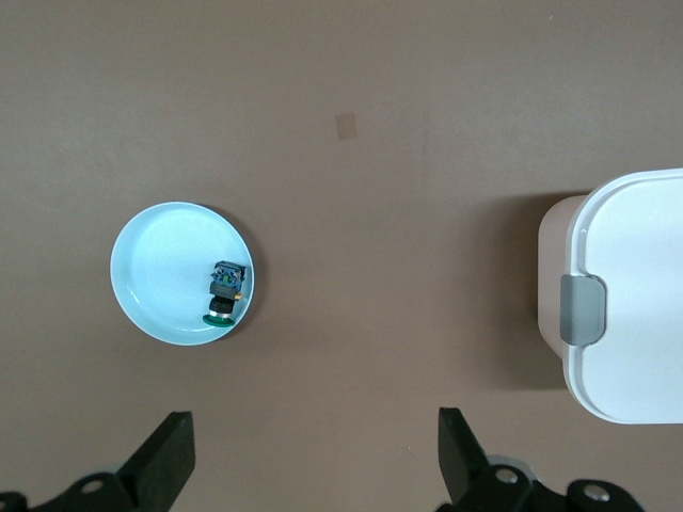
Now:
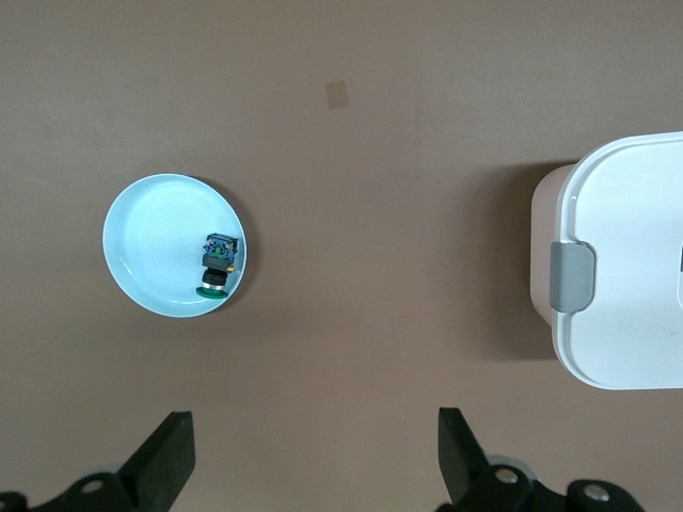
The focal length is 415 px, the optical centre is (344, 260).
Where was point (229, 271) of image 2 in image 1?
[237, 299]
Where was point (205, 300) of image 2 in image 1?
[211, 328]
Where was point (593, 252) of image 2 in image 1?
[604, 285]
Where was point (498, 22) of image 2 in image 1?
[504, 58]
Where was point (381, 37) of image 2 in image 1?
[389, 71]
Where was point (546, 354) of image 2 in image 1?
[555, 385]
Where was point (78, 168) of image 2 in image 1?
[88, 195]
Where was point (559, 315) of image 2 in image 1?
[571, 348]
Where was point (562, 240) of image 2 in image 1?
[573, 273]
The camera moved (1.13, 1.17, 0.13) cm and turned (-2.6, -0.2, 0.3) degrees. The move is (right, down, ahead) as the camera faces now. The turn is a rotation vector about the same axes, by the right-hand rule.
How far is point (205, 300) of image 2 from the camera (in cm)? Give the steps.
In image 1: (211, 328)
Lens distortion: small
With the camera's turn undone = (211, 328) rotated by (2.6, 0.2, -0.3) degrees = (214, 309)
Disparity in x = 214 - 205 = 9 px, too small to triangulate
Estimated depth ~ 54.5 cm
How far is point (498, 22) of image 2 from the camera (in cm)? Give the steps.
In image 1: (504, 58)
Lens distortion: small
With the camera's turn undone = (504, 58) rotated by (2.6, 0.2, -0.3) degrees = (508, 33)
Disparity in y = 33 - 22 = 11 px
Pixels from centre = 33 - 260 = -227 px
Depth = (focal length * move down - pixels from centre * move ahead) / disparity = (415 * 1.17 - (-227) * 0.13) / 11 = (485.55 - (-29.51)) / 11 = 515.06 / 11 = 46.8 cm
